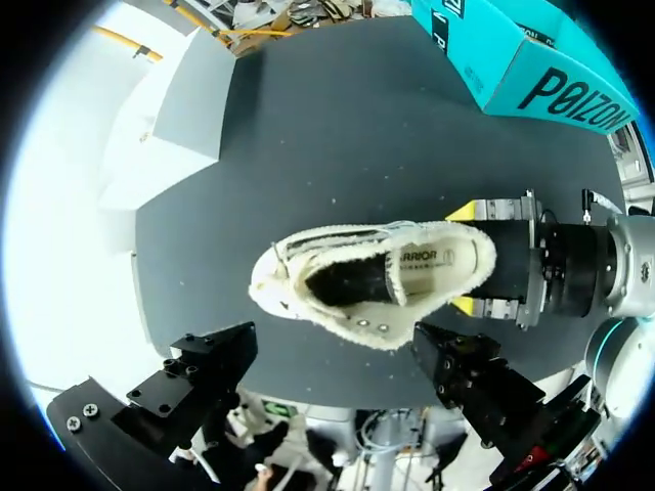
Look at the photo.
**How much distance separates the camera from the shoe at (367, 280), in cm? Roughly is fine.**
18 centimetres

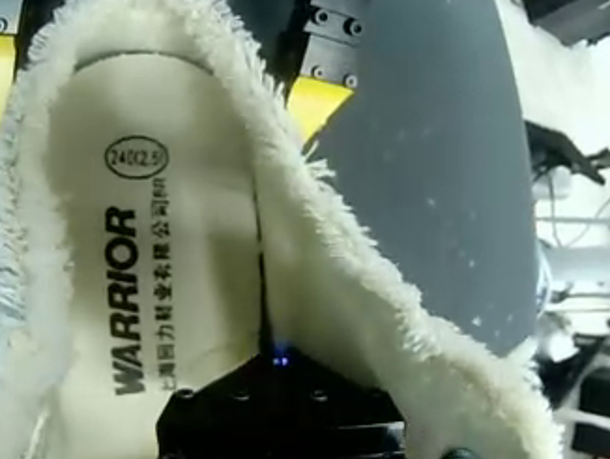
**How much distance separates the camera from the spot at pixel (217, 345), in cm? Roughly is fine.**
11 centimetres

